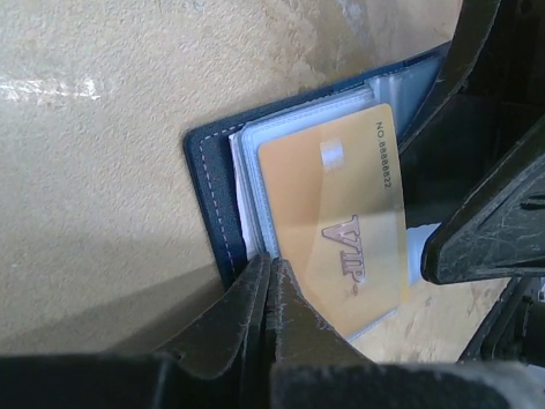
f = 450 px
Need depth of pixel x=375, y=384 from the camera.
32 mm
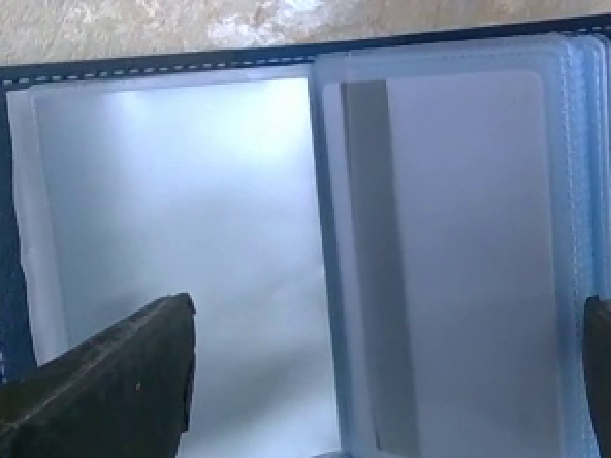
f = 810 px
Need depth of the grey card at x=448, y=258 from the camera.
161 mm
